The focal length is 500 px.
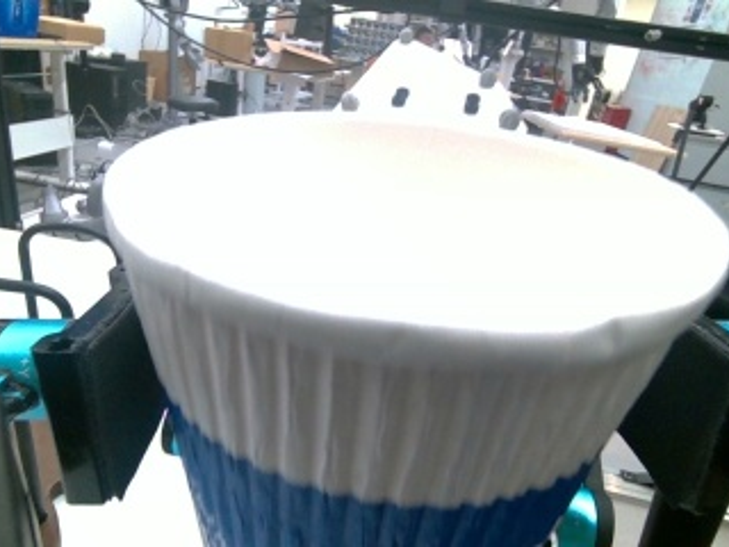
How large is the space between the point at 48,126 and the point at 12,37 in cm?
49.1

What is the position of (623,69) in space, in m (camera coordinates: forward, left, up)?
(3.870, -1.954, 1.548)

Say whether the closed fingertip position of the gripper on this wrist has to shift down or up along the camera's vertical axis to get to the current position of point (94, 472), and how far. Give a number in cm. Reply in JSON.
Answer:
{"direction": "down", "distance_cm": 2.3}

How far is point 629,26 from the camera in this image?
872mm

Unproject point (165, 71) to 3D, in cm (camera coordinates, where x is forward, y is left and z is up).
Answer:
(393.9, 163.9, 165.6)

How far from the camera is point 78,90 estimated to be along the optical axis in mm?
3347

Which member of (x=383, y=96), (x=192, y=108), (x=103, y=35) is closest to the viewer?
(x=383, y=96)

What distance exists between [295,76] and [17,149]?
50.51 inches

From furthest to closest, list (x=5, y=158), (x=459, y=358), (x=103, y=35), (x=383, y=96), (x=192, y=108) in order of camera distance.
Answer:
(x=192, y=108) → (x=103, y=35) → (x=5, y=158) → (x=383, y=96) → (x=459, y=358)

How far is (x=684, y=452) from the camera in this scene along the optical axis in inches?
3.00

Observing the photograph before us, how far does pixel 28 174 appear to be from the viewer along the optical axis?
229.8 centimetres

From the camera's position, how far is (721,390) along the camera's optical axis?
70 millimetres

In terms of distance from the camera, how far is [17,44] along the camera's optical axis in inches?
70.88

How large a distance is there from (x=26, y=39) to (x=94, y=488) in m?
2.41

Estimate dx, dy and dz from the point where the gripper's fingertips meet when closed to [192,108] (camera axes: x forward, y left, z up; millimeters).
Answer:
(3025, 1123, 1082)

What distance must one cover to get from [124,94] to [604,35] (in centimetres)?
373.6

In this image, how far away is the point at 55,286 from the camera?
477 millimetres

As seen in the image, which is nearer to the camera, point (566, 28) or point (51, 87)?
point (566, 28)

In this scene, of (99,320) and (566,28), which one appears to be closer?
(99,320)

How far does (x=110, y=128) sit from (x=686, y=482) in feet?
13.81

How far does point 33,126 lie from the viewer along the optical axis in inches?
84.07

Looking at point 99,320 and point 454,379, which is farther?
point 99,320

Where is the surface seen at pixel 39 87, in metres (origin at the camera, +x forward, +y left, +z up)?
(2.481, 1.716, 0.982)

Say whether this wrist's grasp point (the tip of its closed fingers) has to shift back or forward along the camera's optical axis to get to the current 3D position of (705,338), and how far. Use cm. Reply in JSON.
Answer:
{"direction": "back", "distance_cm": 4.0}

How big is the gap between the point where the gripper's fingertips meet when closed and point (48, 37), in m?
2.56

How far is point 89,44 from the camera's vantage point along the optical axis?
2201 mm
